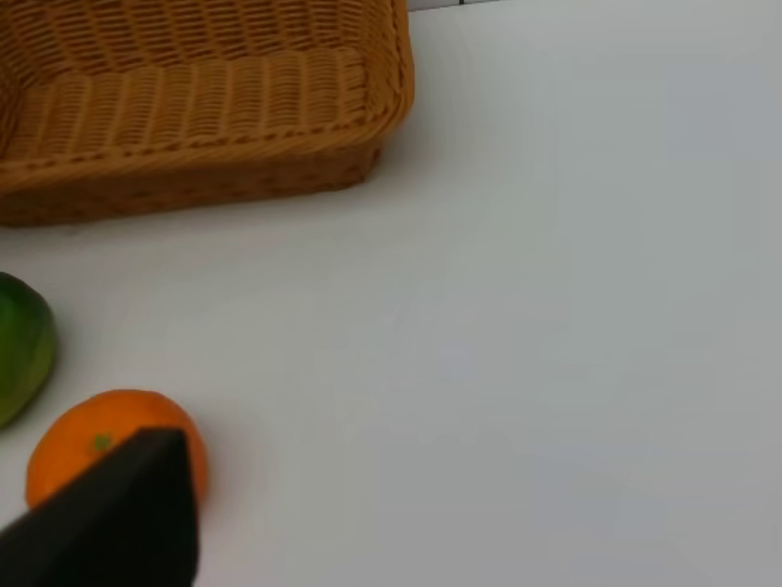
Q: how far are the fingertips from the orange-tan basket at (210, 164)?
39.9 cm
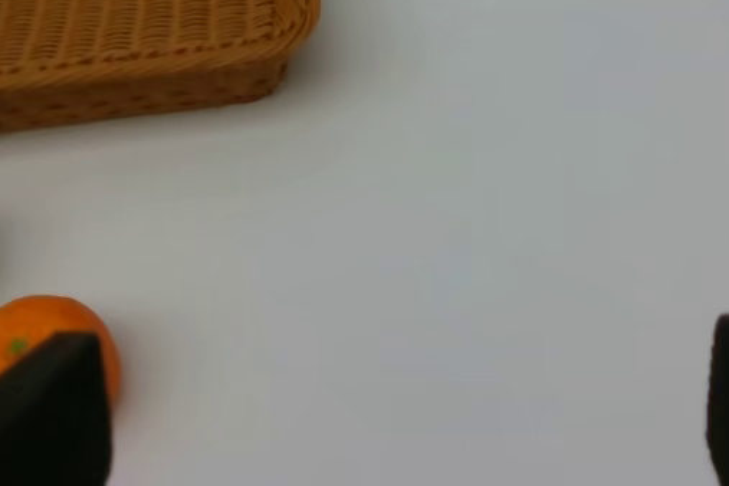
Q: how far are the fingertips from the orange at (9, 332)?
30.4 cm
